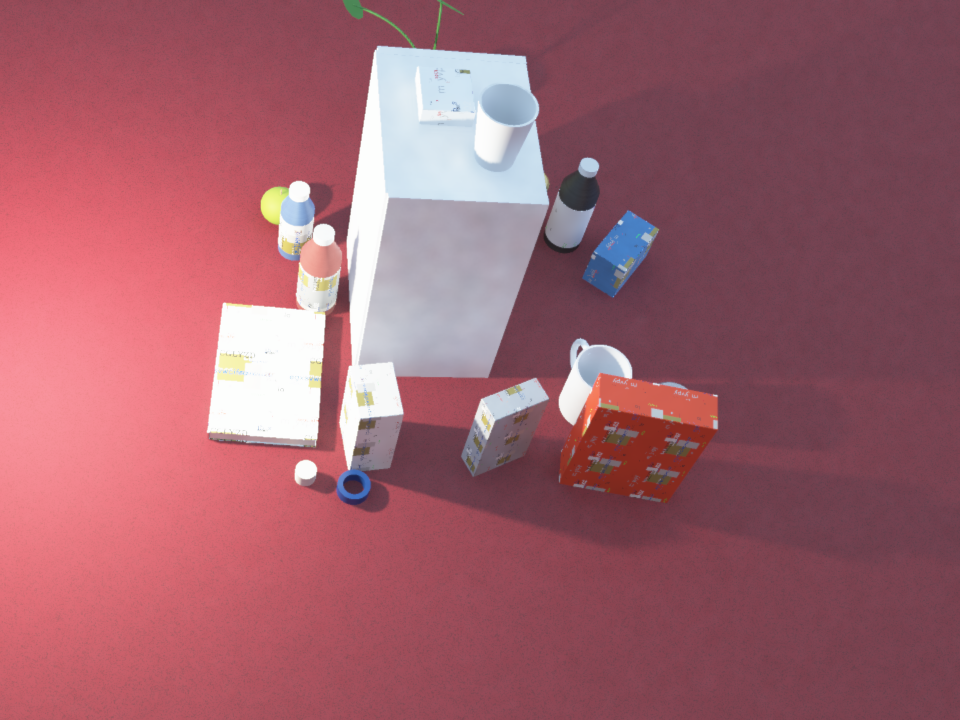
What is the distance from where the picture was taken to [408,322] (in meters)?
1.751

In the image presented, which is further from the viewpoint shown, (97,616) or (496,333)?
(496,333)

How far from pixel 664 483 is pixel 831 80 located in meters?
1.076

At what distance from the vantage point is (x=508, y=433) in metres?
1.727

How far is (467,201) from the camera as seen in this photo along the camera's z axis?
1.535 metres

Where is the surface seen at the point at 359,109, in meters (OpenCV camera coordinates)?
(-0.214, -0.444, 2.160)

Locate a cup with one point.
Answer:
(500, 137)

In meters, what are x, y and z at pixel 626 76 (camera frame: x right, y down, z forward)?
(0.281, -0.543, 2.334)

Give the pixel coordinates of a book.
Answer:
(267, 376)

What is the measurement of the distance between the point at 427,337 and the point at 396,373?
106 millimetres

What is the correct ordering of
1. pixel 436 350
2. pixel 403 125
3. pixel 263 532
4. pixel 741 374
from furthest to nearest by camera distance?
1. pixel 741 374
2. pixel 436 350
3. pixel 263 532
4. pixel 403 125

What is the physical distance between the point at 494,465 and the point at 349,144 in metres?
0.660

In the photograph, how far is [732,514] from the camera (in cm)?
184.7

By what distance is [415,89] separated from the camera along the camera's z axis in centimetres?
162.4

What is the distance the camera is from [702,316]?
2.046m

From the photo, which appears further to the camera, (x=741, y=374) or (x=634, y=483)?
(x=741, y=374)

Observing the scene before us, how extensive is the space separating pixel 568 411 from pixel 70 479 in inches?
28.78

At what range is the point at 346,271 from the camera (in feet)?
6.438

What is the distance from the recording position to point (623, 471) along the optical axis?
1.770 metres
